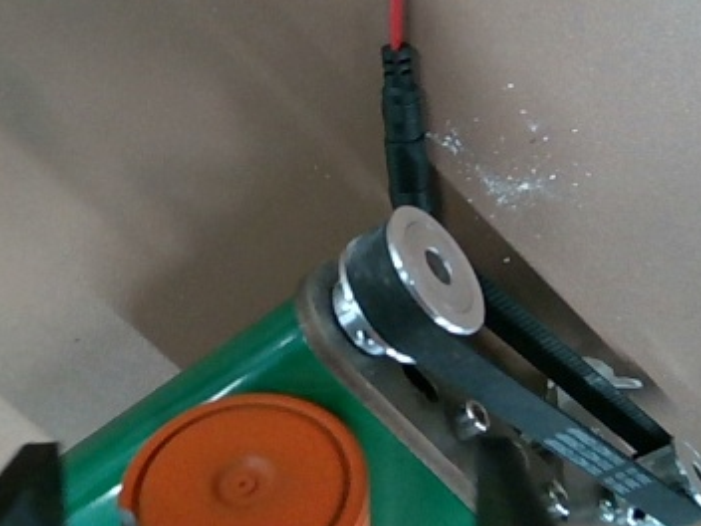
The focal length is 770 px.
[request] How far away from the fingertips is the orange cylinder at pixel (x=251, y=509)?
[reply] 1.4 cm
